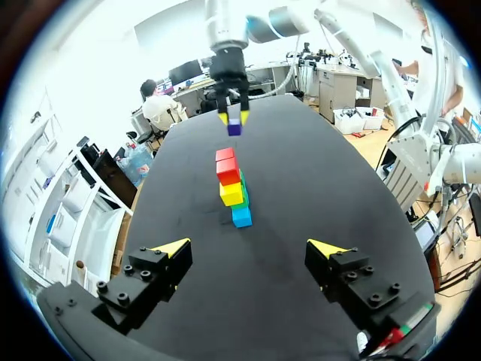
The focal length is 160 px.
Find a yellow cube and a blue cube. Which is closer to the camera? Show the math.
Yellow cube: at (231, 193), depth ≈ 24.4 cm
Blue cube: at (241, 214), depth ≈ 28.0 cm
Compare the depths: 24.4 < 28.0
Closer to the camera: yellow cube
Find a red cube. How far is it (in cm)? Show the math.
Location: (228, 169)
Endpoints: (224, 159), (231, 184)
Size in the image = √((231 − 224)² + (184 − 159)²) = 26 px
Actual size ≈ 4.1 cm
Distance = focal length × actual size / size in the image = 160 × 4.1 / 26 = 25.2 cm
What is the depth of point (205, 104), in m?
2.052
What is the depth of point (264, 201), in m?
0.328
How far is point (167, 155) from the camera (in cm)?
55.5
